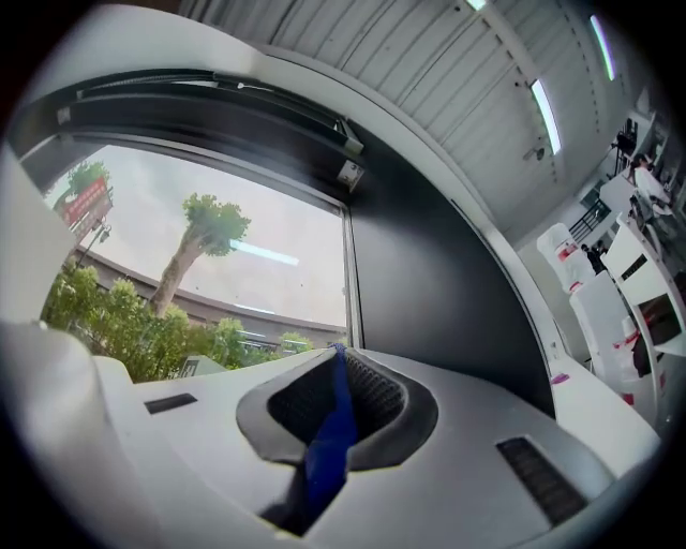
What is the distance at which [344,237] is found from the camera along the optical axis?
24.4 centimetres

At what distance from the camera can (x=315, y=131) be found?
9.17 inches

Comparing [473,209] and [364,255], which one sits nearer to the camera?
[364,255]

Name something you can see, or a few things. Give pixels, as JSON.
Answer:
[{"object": "blue cloth", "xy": [325, 451]}, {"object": "glass", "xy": [268, 272]}]

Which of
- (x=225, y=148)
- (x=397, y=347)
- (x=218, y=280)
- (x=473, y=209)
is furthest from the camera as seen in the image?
(x=473, y=209)

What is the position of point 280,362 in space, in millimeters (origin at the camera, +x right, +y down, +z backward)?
(-34, 49, -77)

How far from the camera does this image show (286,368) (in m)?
0.071

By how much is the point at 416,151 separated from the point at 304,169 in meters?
1.990

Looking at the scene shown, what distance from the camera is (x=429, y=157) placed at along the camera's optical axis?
5.172ft

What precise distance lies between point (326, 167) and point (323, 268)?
179 mm

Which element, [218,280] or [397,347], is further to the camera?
[218,280]

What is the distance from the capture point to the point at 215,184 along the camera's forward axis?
0.192m

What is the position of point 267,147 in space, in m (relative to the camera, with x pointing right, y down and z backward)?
(-0.118, -0.193, -0.204)

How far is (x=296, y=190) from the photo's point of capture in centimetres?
25.4

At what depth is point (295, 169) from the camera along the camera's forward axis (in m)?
0.235

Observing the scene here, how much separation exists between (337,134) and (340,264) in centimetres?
23.9

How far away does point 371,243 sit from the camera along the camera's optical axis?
18.0 cm
